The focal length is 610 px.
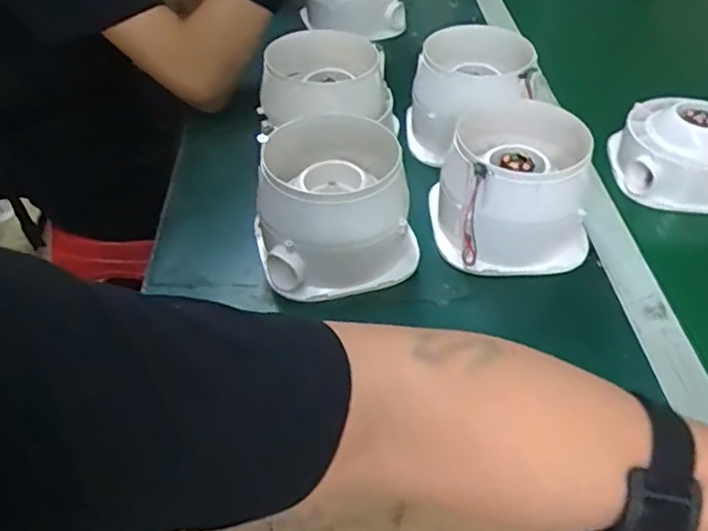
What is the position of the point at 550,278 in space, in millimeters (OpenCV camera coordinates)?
(172, 11, 528)

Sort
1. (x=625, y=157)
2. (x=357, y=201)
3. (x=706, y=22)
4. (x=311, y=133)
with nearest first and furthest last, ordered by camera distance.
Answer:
(x=357, y=201), (x=311, y=133), (x=625, y=157), (x=706, y=22)

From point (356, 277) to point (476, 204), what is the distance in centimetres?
11.6

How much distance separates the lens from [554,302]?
53.1 centimetres

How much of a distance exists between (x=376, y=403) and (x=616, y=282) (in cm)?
34.6

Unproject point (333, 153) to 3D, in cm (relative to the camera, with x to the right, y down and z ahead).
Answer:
(-1.9, -10.2, 55.5)

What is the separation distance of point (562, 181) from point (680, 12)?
3.293 feet

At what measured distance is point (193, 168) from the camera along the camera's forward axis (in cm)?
66.1

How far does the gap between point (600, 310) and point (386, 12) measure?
534 mm

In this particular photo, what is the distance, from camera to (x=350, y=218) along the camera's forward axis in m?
0.476

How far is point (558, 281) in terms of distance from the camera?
0.529m

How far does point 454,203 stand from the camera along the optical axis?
20.56 inches

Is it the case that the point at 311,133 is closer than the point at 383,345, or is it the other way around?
the point at 383,345

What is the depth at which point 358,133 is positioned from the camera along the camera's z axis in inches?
21.24

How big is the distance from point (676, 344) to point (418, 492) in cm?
30.3

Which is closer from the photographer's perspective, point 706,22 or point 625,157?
point 625,157

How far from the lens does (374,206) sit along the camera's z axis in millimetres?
475

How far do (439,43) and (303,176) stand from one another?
0.238 meters

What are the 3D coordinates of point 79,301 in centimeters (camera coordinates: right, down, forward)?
(-9.5, 1.2, 21.7)

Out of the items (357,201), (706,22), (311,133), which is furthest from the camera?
(706,22)

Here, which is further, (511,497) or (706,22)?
(706,22)

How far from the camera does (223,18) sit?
0.676 meters

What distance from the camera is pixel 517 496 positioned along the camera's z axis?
0.898 ft
